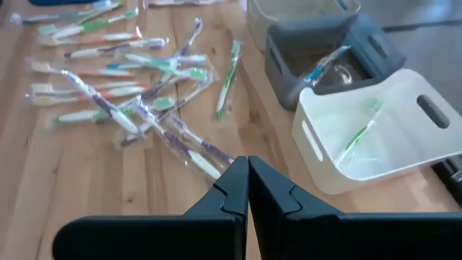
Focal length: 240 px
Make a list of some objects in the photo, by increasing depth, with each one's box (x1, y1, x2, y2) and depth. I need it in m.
1. purple and white toothbrush: [135, 98, 221, 180]; 0.347 m
2. white plastic bin: [292, 69, 462, 194]; 0.354 m
3. purple and white toothbrush: [121, 79, 212, 147]; 0.354 m
4. purple and white toothbrush: [61, 70, 144, 138]; 0.357 m
5. green and white toothbrush: [53, 97, 175, 126]; 0.381 m
6. green and white toothbrush: [335, 100, 383, 165]; 0.383 m
7. orange and white toothbrush: [30, 82, 147, 95]; 0.398 m
8. orange and white toothbrush: [31, 61, 136, 78]; 0.427 m
9. gray plastic bin: [265, 14, 406, 111]; 0.441 m
10. orange and white toothbrush: [39, 32, 142, 46]; 0.466 m
11. green and white toothbrush: [216, 40, 242, 121]; 0.467 m
12. green and white toothbrush: [52, 8, 139, 39]; 0.483 m
13. purple and white toothbrush: [160, 18, 204, 83]; 0.504 m

